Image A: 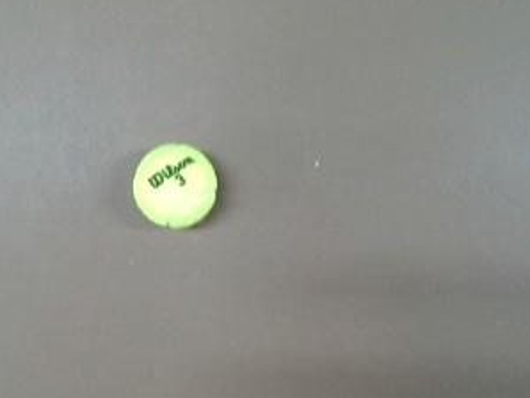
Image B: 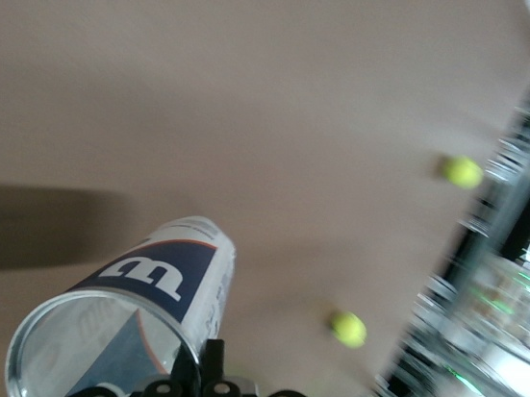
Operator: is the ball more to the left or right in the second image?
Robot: right
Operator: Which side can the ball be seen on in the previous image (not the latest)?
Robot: left
